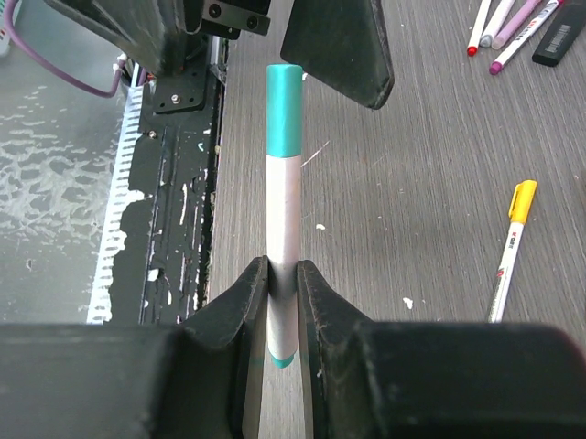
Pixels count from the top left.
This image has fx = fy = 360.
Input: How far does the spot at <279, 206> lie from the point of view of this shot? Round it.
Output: The spot at <279, 206> sits about 13 centimetres away.
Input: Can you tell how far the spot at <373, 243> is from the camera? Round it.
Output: That's 34 centimetres.
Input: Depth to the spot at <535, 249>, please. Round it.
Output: Maybe 30 centimetres.
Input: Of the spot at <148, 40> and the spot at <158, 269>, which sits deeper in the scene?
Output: The spot at <158, 269> is further away.
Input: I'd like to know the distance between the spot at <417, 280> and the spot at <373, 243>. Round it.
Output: About 5 centimetres, straight-line.
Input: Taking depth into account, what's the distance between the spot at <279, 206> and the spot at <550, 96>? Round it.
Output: It comes to 35 centimetres.
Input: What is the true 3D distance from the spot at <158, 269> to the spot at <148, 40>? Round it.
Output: Roughly 32 centimetres.
